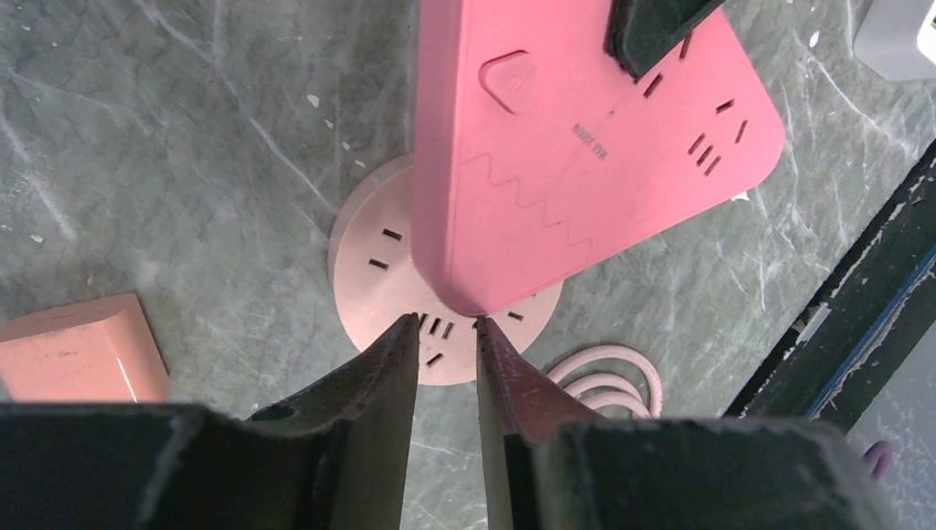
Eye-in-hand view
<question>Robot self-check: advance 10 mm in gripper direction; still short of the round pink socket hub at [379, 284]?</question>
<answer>yes</answer>
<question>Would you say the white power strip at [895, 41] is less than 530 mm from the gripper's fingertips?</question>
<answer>yes</answer>
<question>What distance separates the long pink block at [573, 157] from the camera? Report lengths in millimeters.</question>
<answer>133 mm</answer>
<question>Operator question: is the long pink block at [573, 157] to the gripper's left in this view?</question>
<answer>no</answer>
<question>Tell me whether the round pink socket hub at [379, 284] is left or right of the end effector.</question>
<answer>left</answer>
